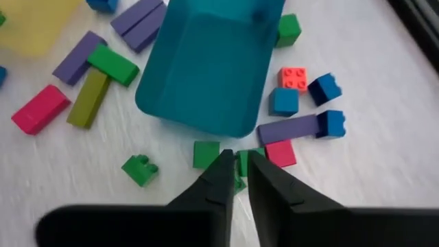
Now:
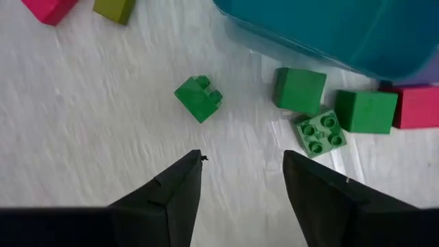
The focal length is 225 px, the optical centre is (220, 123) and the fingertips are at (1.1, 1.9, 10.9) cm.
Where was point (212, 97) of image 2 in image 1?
[148, 168]
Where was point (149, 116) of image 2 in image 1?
[104, 191]
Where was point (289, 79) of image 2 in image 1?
[196, 148]
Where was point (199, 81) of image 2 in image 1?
[139, 158]
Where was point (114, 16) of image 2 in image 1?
[81, 123]
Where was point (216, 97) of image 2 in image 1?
[152, 168]
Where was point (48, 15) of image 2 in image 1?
[32, 128]
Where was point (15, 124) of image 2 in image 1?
out of view
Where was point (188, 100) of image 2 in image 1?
[132, 172]
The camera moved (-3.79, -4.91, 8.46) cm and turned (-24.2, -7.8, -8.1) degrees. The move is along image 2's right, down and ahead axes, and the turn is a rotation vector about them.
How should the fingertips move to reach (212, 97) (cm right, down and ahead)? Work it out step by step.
Match in image 1: (148, 168)
Lens distortion: small
With the camera's turn undone = (148, 168) rotated by (24.2, 7.8, 8.1) degrees = (181, 63)
Disparity in y = 63 - 97 = -34 px
Pixels from centre = 63 - 123 = -60 px
Depth = (focal length × move down - pixels from centre × move ahead) / disparity = (225 × (-4.91) - (-60) × 8.46) / (-34) = (-1104.75 - (-507.6)) / (-34) = -597.15 / (-34) = 17.6 cm
Right of the camera = (x - centre x) × depth / focal length = (212 - 220) × 17.6 / 225 = -0.6 cm
Down from the camera = (y - centre y) × depth / focal length = (97 - 123) × 17.6 / 225 = -2.0 cm
Offset = (right, down, depth) - fingertips = (-0.6, -2.0, 17.6) - (1.1, 1.9, 10.9) = (-1.7, -3.9, 6.7) cm
If I closed now, would that point be between the fingertips? no
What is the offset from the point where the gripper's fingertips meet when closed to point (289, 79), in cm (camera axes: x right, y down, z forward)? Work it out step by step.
Match in image 1: (196, 148)
Lens distortion: small
With the camera's turn undone = (196, 148) rotated by (24.2, 7.8, 8.1) degrees = (230, 49)
Disparity in x = 230 - 289 = -59 px
Pixels from centre = 230 - 220 = 10 px
Depth = (focal length × move right - pixels from centre × move ahead) / disparity = (225 × (-3.79) - 10 × 8.46) / (-59) = (-852.75 - 84.6) / (-59) = -937.35 / (-59) = 15.9 cm
Right of the camera = (x - centre x) × depth / focal length = (289 - 220) × 15.9 / 225 = 4.9 cm
Down from the camera = (y - centre y) × depth / focal length = (79 - 123) × 15.9 / 225 = -3.1 cm
Offset = (right, down, depth) - fingertips = (4.9, -3.1, 15.9) - (1.1, 1.9, 10.9) = (3.8, -5.0, 5.0) cm
If I closed now, would that point be between the fingertips? no
